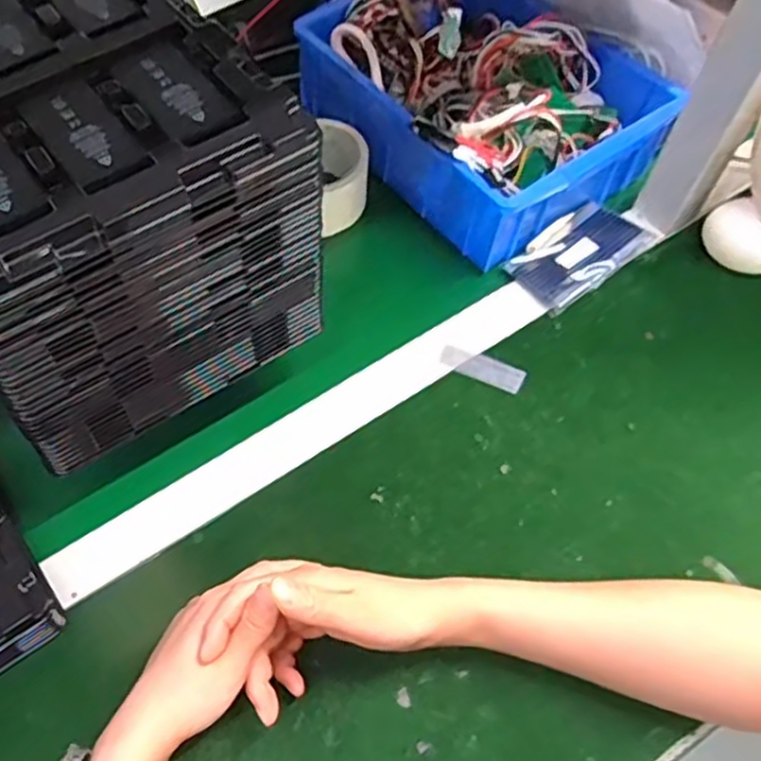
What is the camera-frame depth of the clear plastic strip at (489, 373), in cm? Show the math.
Opposite edges: (442, 352), (523, 385)
Real span parallel to the image plane ~ 7.0 cm
Apparent span = sqrt((523 - 442)**2 + (385 - 352)**2) = 87 px
Focal length ~ 730 px
Depth = focal length * real span / apparent span = 730 * 7.0 / 87 = 58.7 cm
